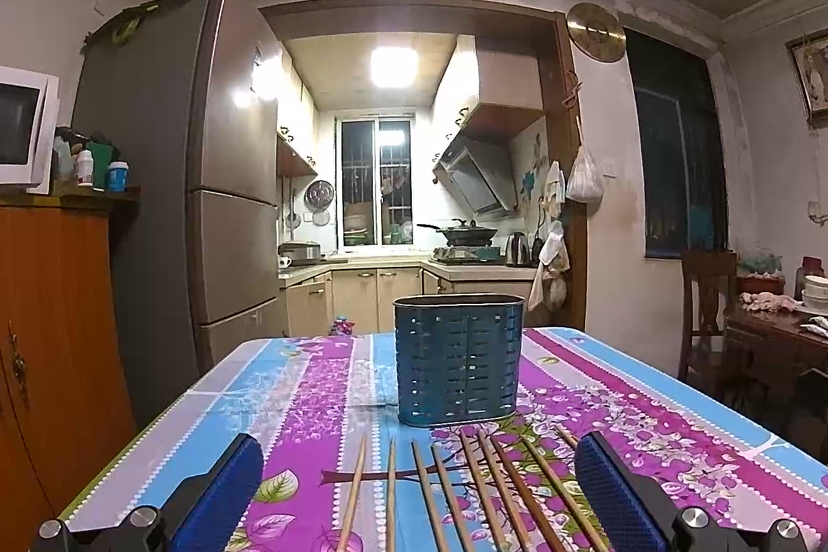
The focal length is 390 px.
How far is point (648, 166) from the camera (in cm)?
161.9
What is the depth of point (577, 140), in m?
1.517
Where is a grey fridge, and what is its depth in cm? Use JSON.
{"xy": [164, 85], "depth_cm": 76.7}
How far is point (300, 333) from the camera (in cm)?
198.1
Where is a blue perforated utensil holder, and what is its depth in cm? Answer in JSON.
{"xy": [457, 343], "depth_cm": 41.9}
